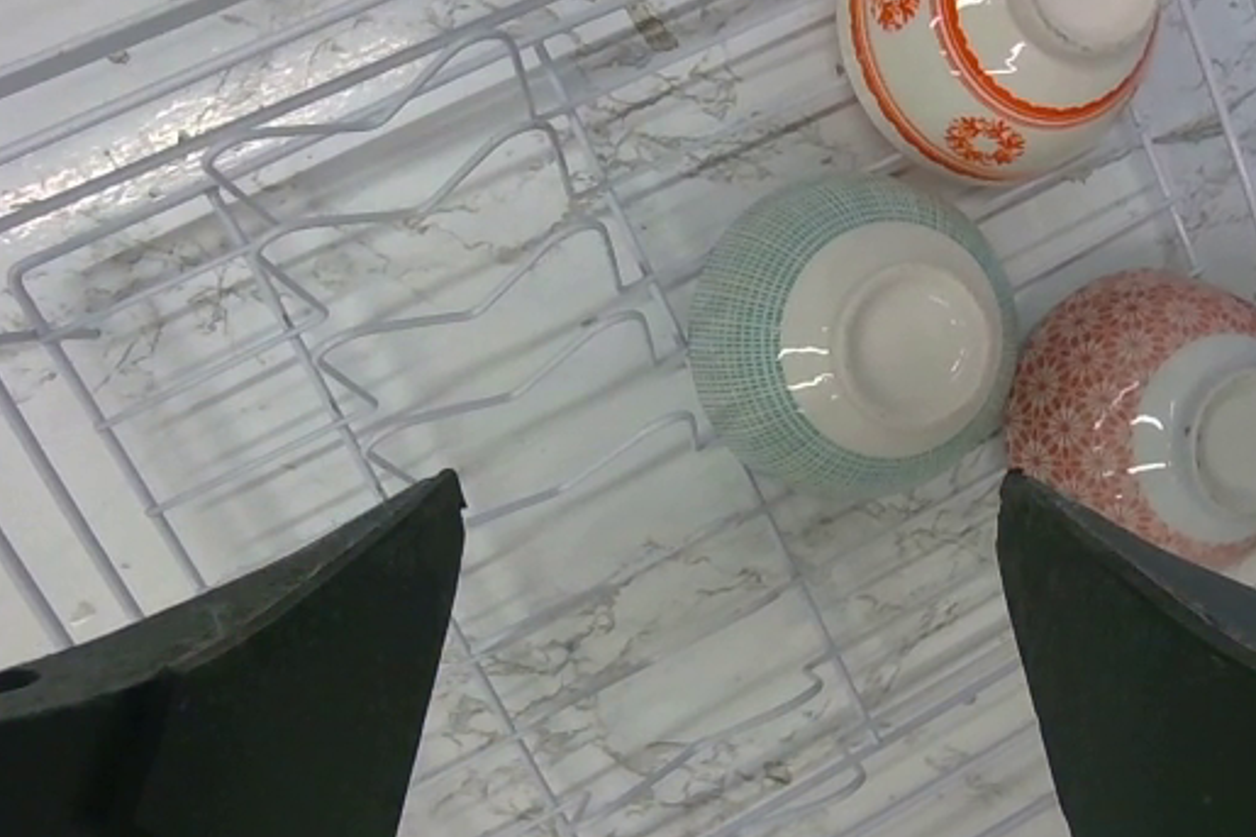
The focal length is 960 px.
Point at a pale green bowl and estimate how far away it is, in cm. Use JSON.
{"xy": [752, 272], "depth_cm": 28.9}
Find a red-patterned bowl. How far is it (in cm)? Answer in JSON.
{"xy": [1164, 408], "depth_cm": 30.5}
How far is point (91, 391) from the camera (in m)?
0.303
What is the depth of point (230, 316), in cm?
30.9
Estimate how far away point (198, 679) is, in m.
0.079
